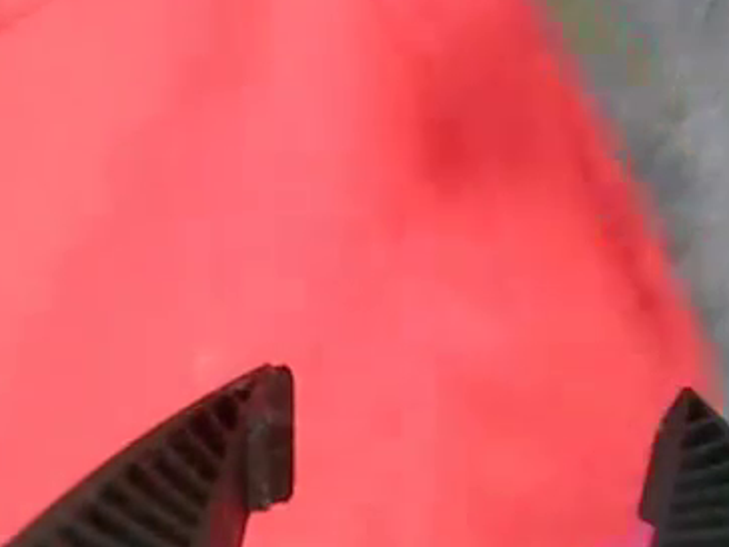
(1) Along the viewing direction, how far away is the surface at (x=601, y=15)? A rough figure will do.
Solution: ~17 cm.
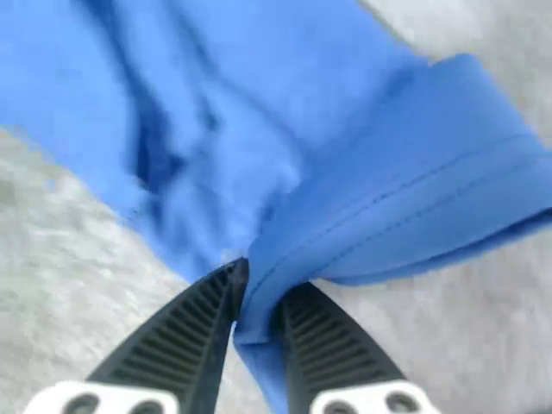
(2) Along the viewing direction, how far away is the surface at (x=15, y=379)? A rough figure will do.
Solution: ~23 cm.
